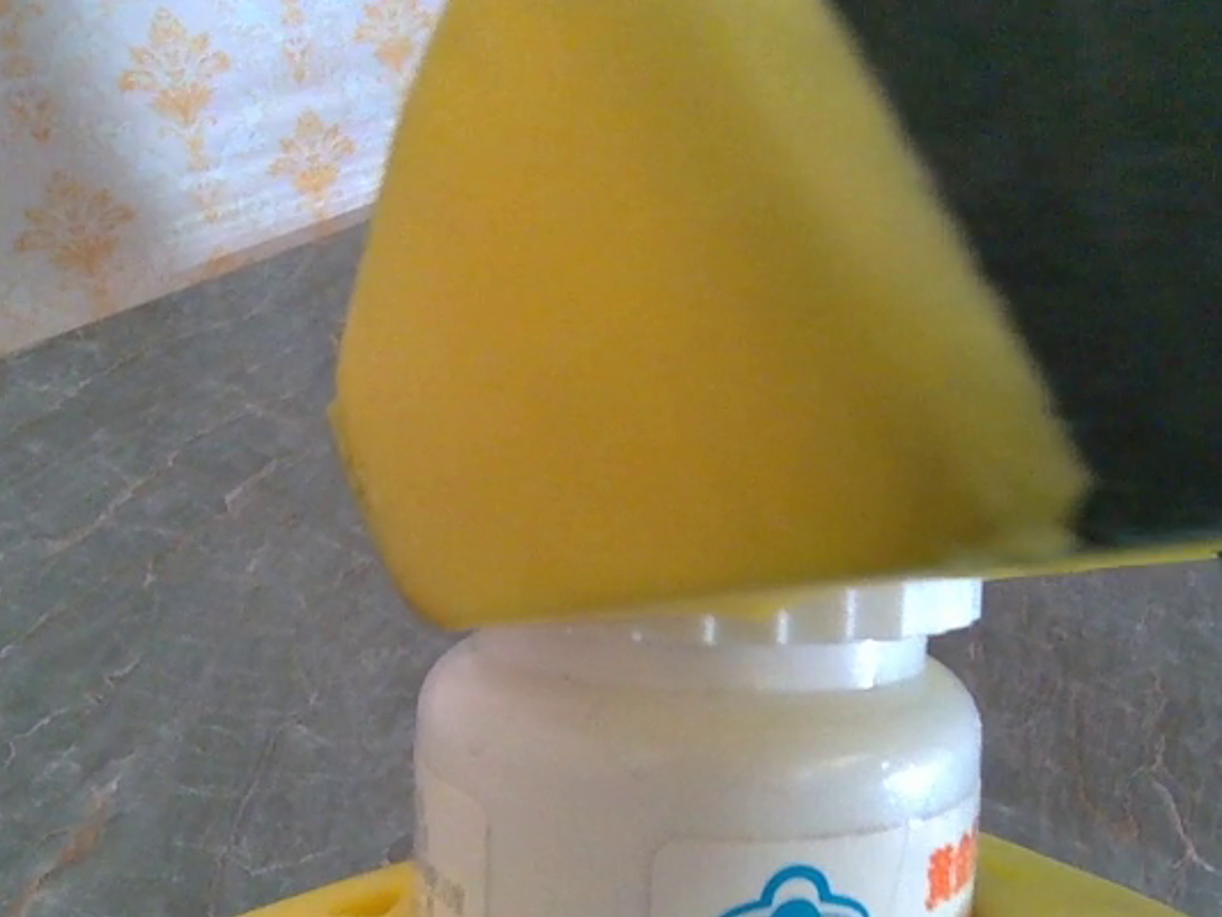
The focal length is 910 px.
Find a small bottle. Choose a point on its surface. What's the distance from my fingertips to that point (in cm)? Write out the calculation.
Where the fingertips would meet: pixel (687, 886), depth ~ 9.4 cm
Small bottle: pixel (687, 851), depth ~ 5.6 cm
Ahead = object depth - fingertip depth = 5.6 - 9.4 = -3.8 cm
Right of the fingertips ~ 0.0 cm
Down from the fingertips ~ -1.6 cm
Total distance = sqrt(ahead**2 + right**2 + down**2) = sqrt((-3.8)**2 + 0.0**2 + (-1.6)**2) = 4.1 cm
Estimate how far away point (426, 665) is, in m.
0.356
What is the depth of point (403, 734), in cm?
33.4
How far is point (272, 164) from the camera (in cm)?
52.6
